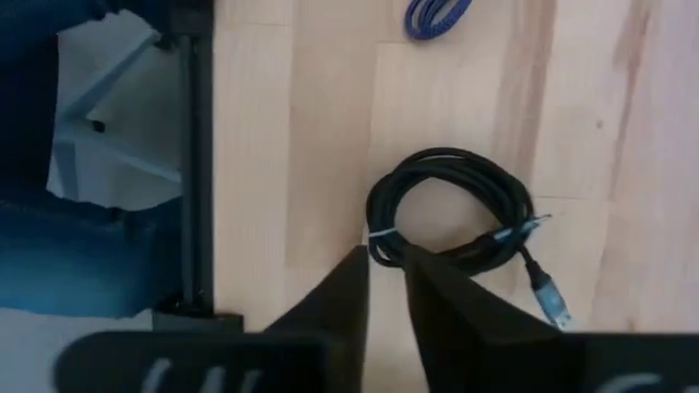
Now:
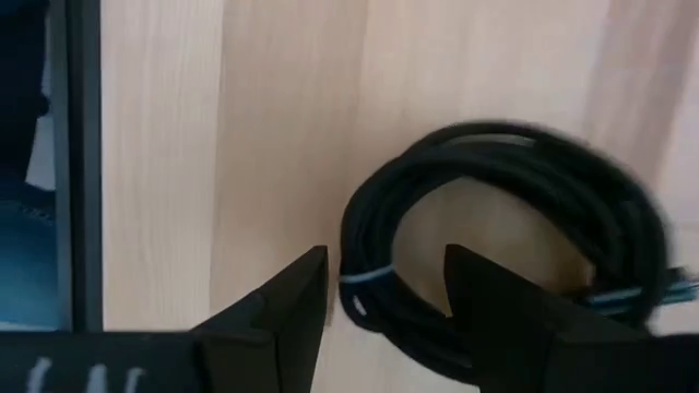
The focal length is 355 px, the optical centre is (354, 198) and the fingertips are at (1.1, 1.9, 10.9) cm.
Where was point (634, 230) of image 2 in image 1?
[514, 200]
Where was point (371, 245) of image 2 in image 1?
[384, 218]
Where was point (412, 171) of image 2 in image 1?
[404, 175]
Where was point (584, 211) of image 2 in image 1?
[490, 192]
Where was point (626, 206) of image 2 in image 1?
[512, 189]
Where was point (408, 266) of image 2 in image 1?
[405, 227]
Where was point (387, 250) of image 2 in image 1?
[392, 220]
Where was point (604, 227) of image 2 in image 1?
[501, 199]
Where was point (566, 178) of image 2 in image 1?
[480, 176]
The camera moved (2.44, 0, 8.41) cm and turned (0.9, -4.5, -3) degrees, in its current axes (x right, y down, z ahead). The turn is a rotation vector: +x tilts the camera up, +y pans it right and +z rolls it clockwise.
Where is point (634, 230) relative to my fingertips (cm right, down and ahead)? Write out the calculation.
Same point in image 1: (514, 200)
Lens distortion: small
With the camera's turn undone = (514, 200) rotated by (-0.9, 4.5, 3) degrees = (548, 215)
Parallax in x = 548 − 634 = -86 px
Pixels from centre = 548 − 354 = 194 px
Depth = (focal length × move right − pixels from centre × move ahead) ÷ parallax = (355 × 2.44 − 194 × 8.41) ÷ (-86) = (866.2 − 1631.54) ÷ (-86) = -765.34 ÷ (-86) = 8.9 cm
Right of the camera = (x − centre x) × depth ÷ focal length = (634 − 354) × 8.9 ÷ 355 = 7.0 cm
Down from the camera = (y − centre y) × depth ÷ focal length = (230 − 198) × 8.9 ÷ 355 = 0.8 cm
Offset = (right, down, depth) − fingertips = (7.0, 0.8, 8.9) − (1.1, 1.9, 10.9) = (5.9, -1.1, -2.0) cm
Would closing now pinch that exact spot? no
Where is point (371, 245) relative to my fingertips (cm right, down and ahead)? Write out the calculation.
Same point in image 1: (384, 218)
Lens distortion: small
With the camera's turn undone = (384, 218) rotated by (-0.9, 4.5, 3) degrees = (411, 226)
Parallax in x = 411 − 371 = 40 px
Pixels from centre = 411 − 354 = 57 px
Depth = (focal length × move right − pixels from centre × move ahead) ÷ parallax = (355 × 2.44 − 57 × 8.41) ÷ 40 = (866.2 − 479.37) ÷ 40 = 386.83 ÷ 40 = 9.7 cm
Right of the camera = (x − centre x) × depth ÷ focal length = (371 − 354) × 9.7 ÷ 355 = 0.5 cm
Down from the camera = (y − centre y) × depth ÷ focal length = (245 − 198) × 9.7 ÷ 355 = 1.3 cm
Offset = (right, down, depth) − fingertips = (0.5, 1.3, 9.7) − (1.1, 1.9, 10.9) = (-0.6, -0.6, -1.2) cm
Would closing now pinch that exact spot? yes
